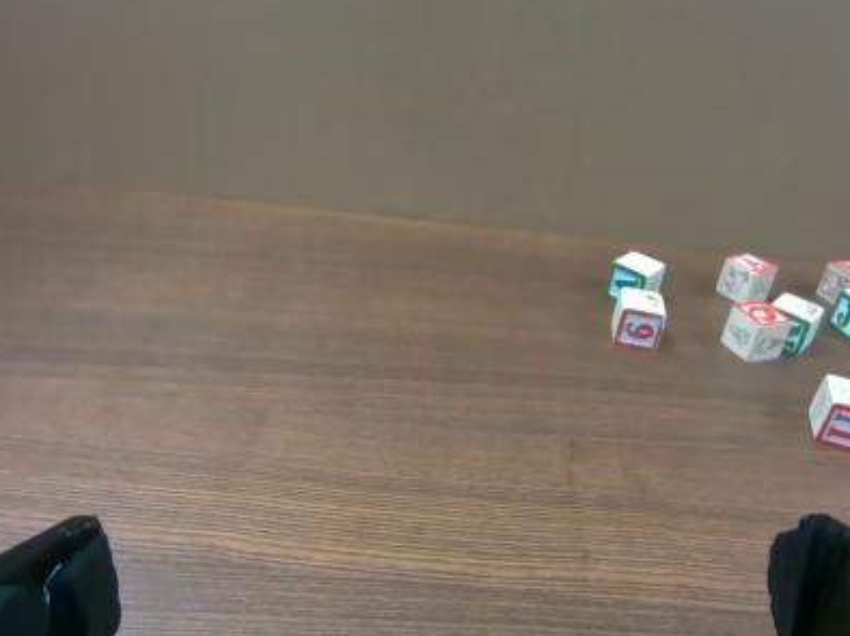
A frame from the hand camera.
If the gripper pushed the pale cube at column 758, row 324 sideways away from itself, which way would the pale cube at column 758, row 324 slide, left or right, from the camera's view?
(1) left
(2) right
Answer: (2)
Which image direction, right or left, takes a centred tool toward the pale block at column 848, row 415?
(1) right
(2) left
Answer: (1)
Hit the pale block at column 848, row 415 sideways toward the nearest side edge of the frame. Which way is that, left or right?
(1) left
(2) right
Answer: (2)
